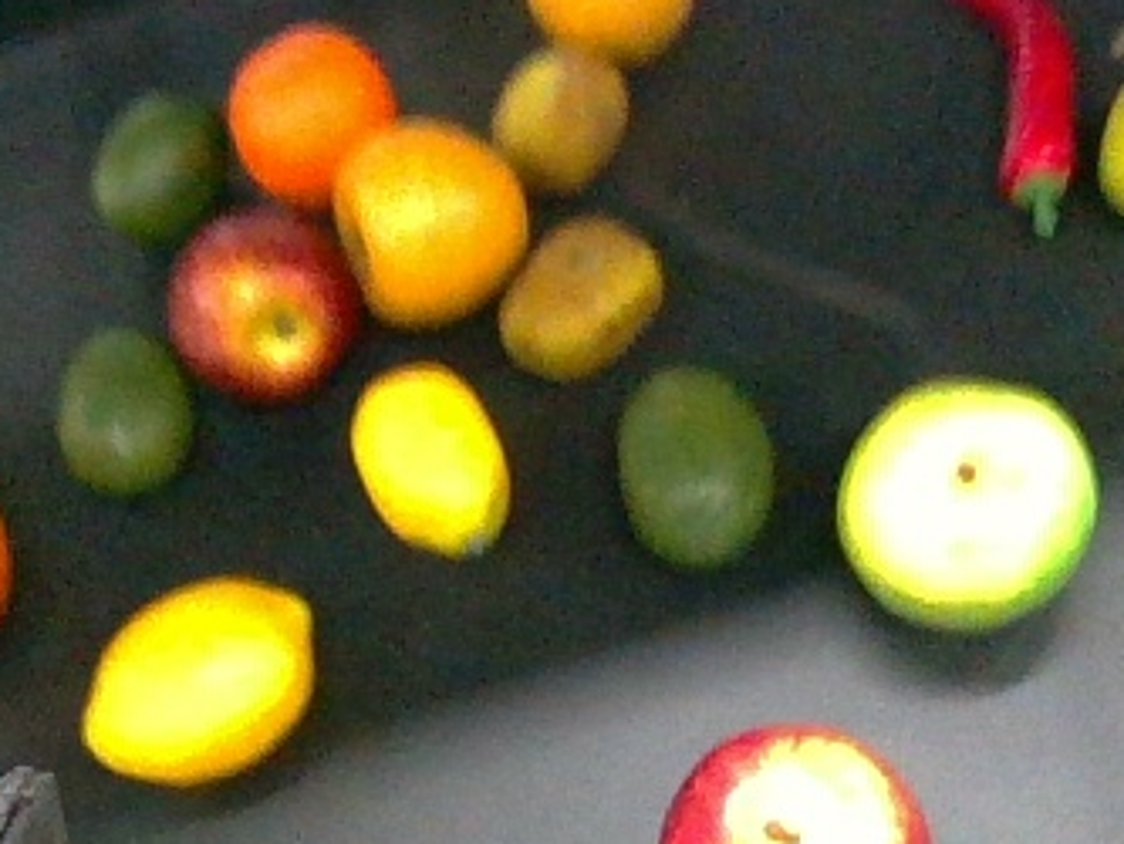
Query: Does dragging the red chili at x=1041, y=75 leftward take it away from the middle of the image?
Result: no
Query: If the red chili at x=1041, y=75 were moved to the other side of the lemon, which way would it travel in the picture, right or left?
Result: left
Query: If a scanner read this picture from top to bottom, which of the lemon or the red chili at x=1041, y=75 would get scanned first?
Result: the red chili
Query: If a loop walks image rows from top to bottom, which of the red chili at x=1041, y=75 or the lemon does it hit first?
Result: the red chili
